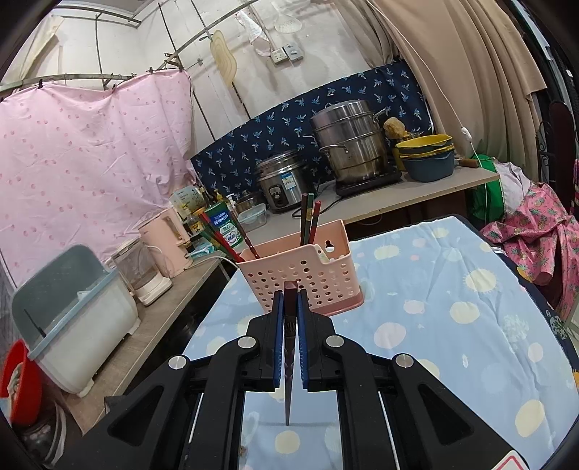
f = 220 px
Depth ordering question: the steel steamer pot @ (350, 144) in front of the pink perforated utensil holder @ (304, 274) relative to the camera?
Nope
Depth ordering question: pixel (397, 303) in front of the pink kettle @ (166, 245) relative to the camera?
Yep
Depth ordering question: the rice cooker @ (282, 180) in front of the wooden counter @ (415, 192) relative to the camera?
Nope
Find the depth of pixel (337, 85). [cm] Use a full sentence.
Along the camera's viewing axis, pixel (337, 85) is 95.6 cm out.
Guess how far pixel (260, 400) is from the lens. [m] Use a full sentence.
The camera sees pixel (260, 400) at a depth of 0.267 m.
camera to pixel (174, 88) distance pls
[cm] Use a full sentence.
Pixel (174, 88) appears at a camera distance of 103.5 cm.
